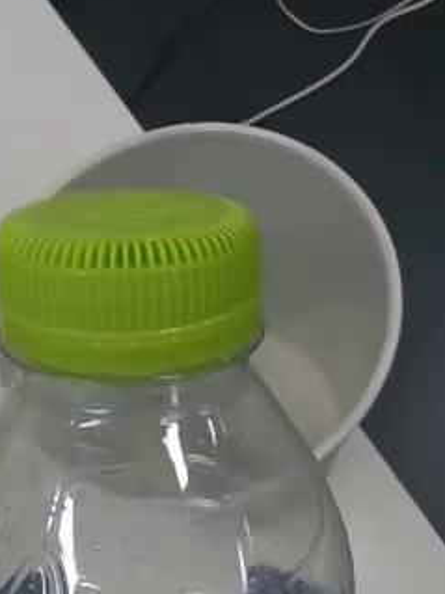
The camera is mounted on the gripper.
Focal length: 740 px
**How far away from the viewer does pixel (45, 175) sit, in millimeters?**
713 mm

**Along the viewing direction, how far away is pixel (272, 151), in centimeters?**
40.1 cm

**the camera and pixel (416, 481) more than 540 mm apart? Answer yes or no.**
yes

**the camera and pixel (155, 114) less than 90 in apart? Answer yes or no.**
yes

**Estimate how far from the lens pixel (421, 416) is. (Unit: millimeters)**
1289 mm

